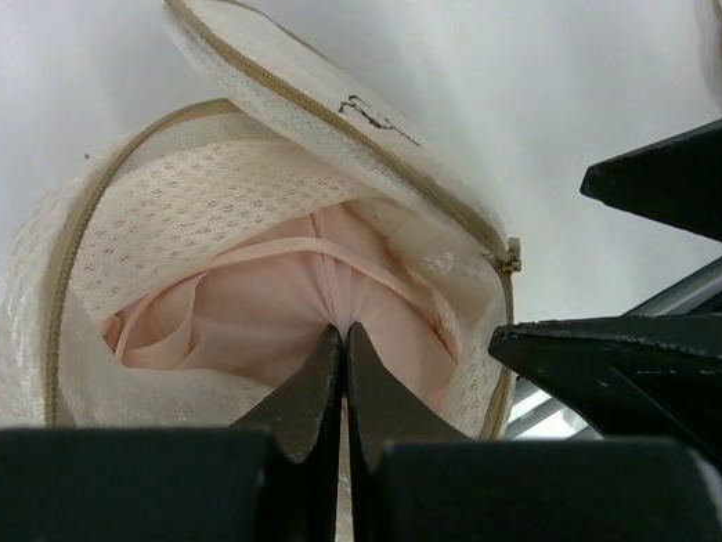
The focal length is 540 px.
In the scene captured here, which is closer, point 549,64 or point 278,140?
point 278,140

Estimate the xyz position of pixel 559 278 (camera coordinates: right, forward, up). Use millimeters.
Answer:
(121, 334, -5)

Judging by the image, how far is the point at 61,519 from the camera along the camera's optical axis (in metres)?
0.03

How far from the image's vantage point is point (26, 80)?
0.24m

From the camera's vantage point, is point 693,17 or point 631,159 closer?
point 631,159

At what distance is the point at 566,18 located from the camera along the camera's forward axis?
328mm

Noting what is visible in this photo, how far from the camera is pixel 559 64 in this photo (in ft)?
1.08

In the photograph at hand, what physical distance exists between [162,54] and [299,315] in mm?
183

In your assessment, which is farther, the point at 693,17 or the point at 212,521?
the point at 693,17

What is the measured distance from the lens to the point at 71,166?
250mm

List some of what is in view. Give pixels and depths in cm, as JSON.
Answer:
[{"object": "laundry bag", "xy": [241, 198], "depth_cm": 14.8}, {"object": "pale pink bra", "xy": [263, 299], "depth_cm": 14.4}]

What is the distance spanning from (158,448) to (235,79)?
13.0 centimetres

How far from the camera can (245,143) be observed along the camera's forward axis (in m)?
0.15

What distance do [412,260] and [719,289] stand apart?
29.7 centimetres

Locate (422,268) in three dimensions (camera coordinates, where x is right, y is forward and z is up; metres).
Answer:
(0.019, 0.170, 0.001)

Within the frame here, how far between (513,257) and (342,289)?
0.06 m

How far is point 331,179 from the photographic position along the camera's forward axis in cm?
15.8

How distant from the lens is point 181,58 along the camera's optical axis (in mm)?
263
